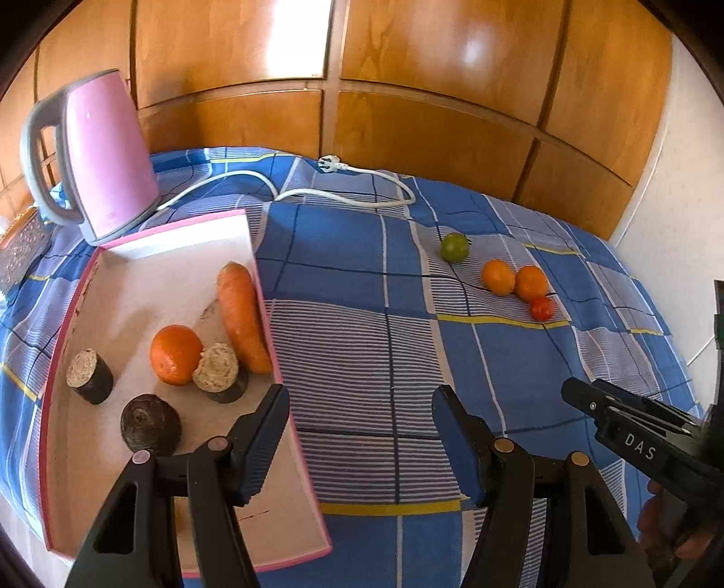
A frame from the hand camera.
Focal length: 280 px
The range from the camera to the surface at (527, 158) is 40.1cm.
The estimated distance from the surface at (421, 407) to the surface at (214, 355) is 13.4cm.
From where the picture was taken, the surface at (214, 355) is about 14.9cm away.
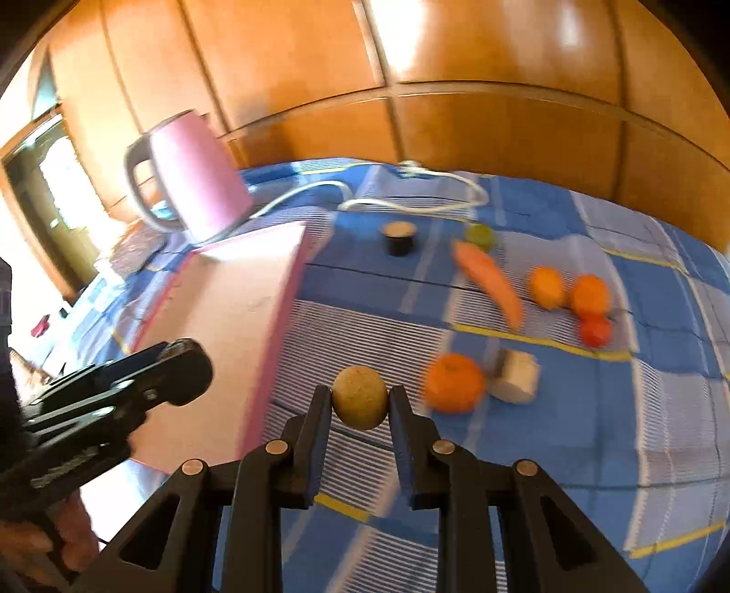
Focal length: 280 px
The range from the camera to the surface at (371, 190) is 39.4cm.
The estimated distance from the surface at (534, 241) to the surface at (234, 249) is 37.5cm.
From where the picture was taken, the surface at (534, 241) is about 25.9cm away.
